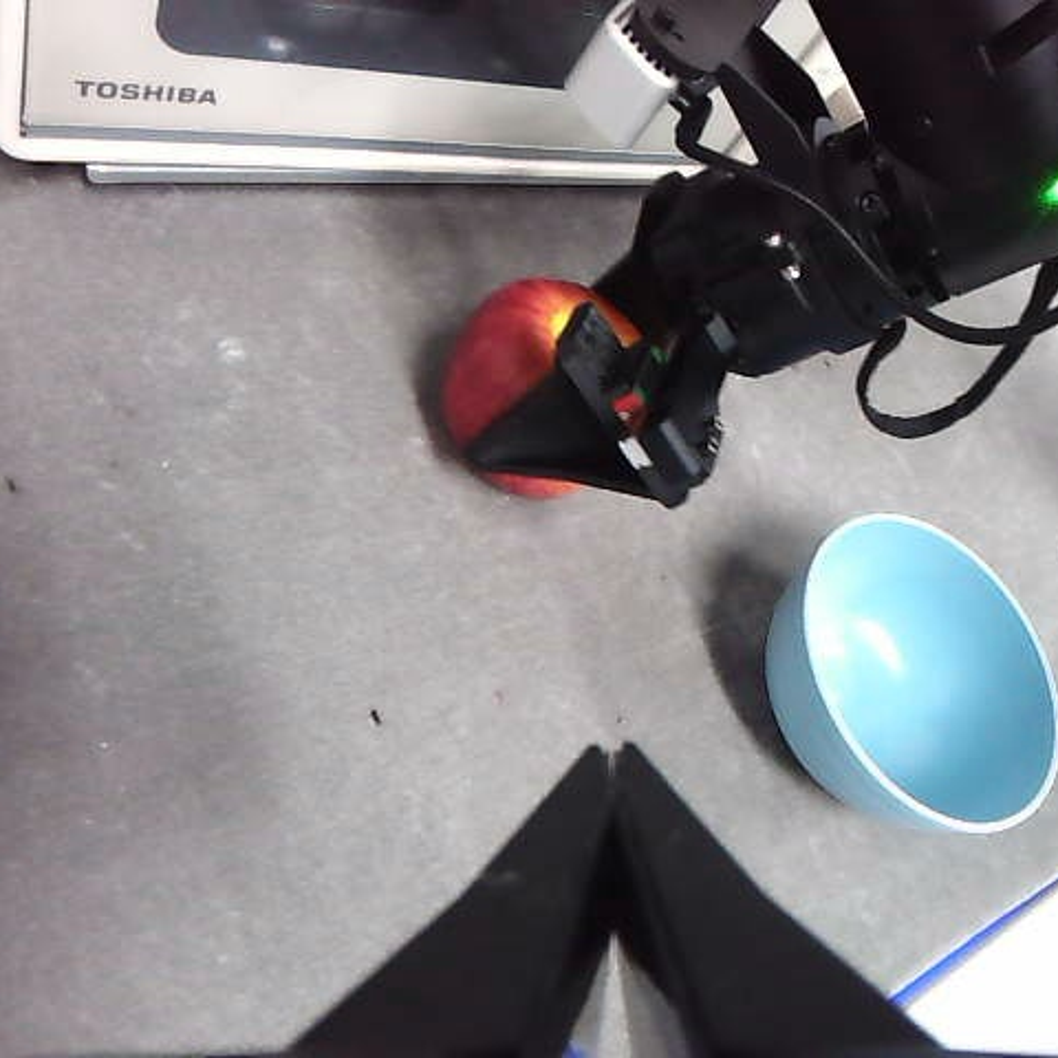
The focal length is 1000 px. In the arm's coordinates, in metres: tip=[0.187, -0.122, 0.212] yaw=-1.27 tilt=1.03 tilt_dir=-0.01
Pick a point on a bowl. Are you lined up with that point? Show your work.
Bowl: pixel (913, 695)
Spot straight below the gripper: (295, 1016)
Gap right in the image: about 0.231 m
Gap up in the image: about 0.135 m
Image right, in the arm's axes = (cos(yaw), sin(yaw)) = (cos(-1.27), sin(-1.27)) = (0.296, -0.955)
Image up, in the arm's axes = (-sin(yaw), cos(yaw)) = (0.955, 0.296)
Move = gap right * image right + gap up * image up = 0.231 * (0.296, -0.955) + 0.135 * (0.955, 0.296) = (0.197, -0.181) m
Goal = tip + move = (0.187, -0.122) + (0.197, -0.181) = (0.384, -0.303) m
Length of the move = sqrt(0.197^2 + (-0.181)^2) = 0.268 m
Lined up (within 0.02 m)? 0.268 >= 0.02, so no
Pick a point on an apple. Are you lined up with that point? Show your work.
Apple: pixel (505, 347)
Spot straight below the gripper: (295, 1016)
Gap right in the image: about 0.022 m
Gap up in the image: about 0.196 m
Image right, in the arm's axes = (cos(yaw), sin(yaw)) = (cos(-1.27), sin(-1.27)) = (0.296, -0.955)
Image up, in the arm's axes = (-sin(yaw), cos(yaw)) = (0.955, 0.296)
Move = gap right * image right + gap up * image up = 0.022 * (0.296, -0.955) + 0.196 * (0.955, 0.296) = (0.194, 0.037) m
Goal = tip + move = (0.187, -0.122) + (0.194, 0.037) = (0.381, -0.085) m
Length of the move = sqrt(0.194^2 + 0.037^2) = 0.197 m
Lined up (within 0.02 m)? 0.197 >= 0.02, so no
